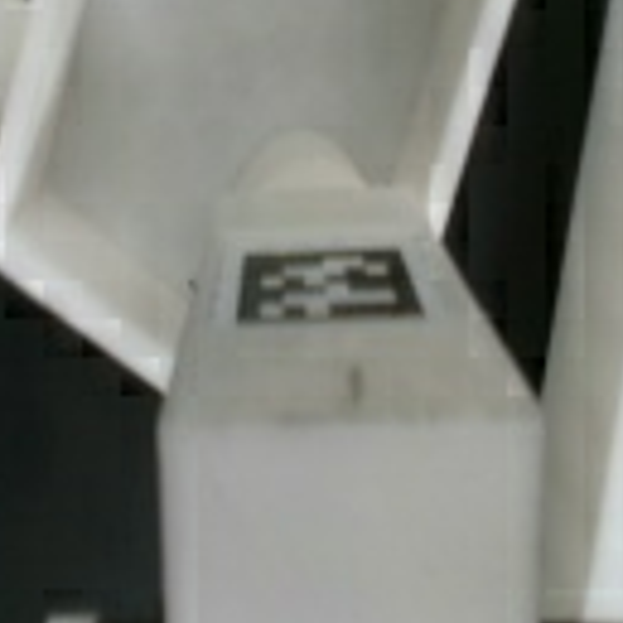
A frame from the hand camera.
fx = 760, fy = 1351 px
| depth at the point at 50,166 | 15.0 centimeters. |
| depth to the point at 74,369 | 15.4 centimeters. |
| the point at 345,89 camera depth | 15.4 centimeters. |
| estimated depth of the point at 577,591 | 14.3 centimeters. |
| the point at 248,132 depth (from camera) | 15.3 centimeters. |
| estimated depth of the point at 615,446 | 13.9 centimeters. |
